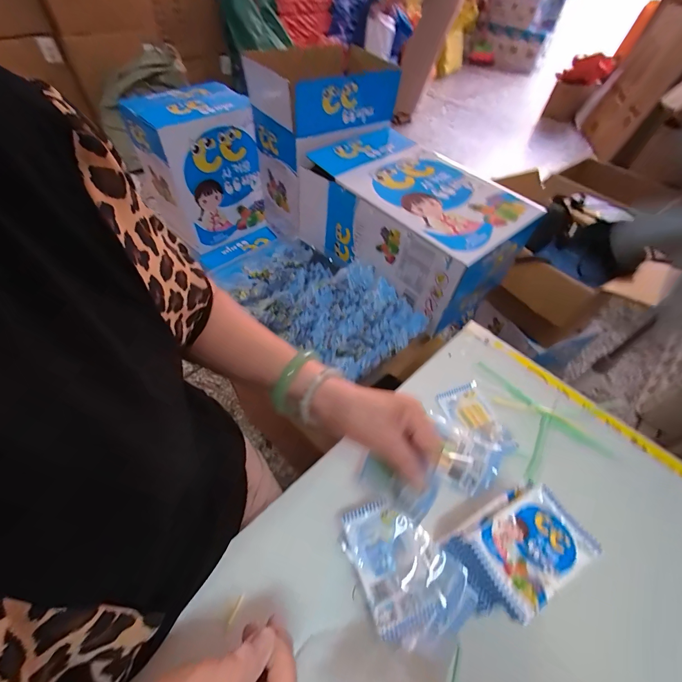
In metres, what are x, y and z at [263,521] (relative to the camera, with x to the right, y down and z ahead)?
(-0.088, 0.202, 0.366)

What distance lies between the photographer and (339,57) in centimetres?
94.1

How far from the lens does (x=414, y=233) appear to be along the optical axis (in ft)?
2.095

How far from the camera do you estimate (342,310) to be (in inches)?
27.92

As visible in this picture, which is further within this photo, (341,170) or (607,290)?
(607,290)

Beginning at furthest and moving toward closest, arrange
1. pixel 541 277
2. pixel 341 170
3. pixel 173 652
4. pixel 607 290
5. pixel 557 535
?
pixel 541 277, pixel 607 290, pixel 341 170, pixel 557 535, pixel 173 652

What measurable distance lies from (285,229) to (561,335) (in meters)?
0.936

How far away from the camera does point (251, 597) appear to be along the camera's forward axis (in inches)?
12.62

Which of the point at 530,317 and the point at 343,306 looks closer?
the point at 343,306

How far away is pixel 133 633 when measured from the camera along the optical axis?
221 mm

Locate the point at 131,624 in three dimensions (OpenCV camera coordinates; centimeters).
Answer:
(-14.3, 19.3, 22.2)

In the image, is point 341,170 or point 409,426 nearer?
point 409,426

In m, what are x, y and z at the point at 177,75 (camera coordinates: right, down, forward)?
(-0.945, -1.534, 1.887)

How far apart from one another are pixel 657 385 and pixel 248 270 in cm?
149.3

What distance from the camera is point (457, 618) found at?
0.993 ft

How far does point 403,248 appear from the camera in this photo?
2.204ft

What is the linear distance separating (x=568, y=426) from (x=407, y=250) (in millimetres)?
412

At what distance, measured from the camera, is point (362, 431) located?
30.5 cm

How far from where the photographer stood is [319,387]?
316 millimetres

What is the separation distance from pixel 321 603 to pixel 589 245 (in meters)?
1.209

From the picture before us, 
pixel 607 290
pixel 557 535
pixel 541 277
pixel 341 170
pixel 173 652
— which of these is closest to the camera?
pixel 173 652

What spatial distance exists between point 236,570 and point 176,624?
0.201 ft

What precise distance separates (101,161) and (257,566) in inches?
14.93
